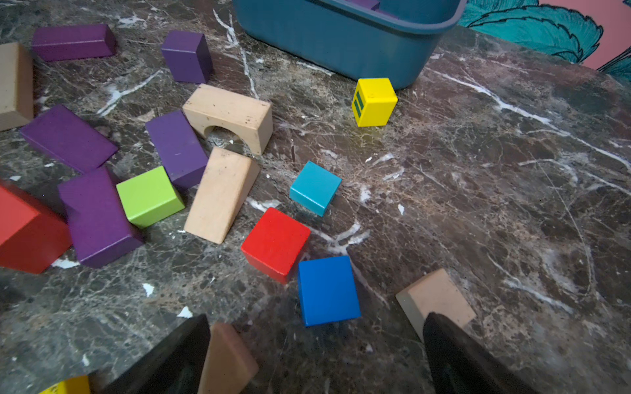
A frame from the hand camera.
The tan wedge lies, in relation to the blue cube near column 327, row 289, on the left side of it in the image.
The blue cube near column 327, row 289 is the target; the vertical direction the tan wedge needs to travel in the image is down.
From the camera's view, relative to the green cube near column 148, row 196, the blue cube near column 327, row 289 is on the right.
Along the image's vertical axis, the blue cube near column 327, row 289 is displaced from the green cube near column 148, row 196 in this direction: down.
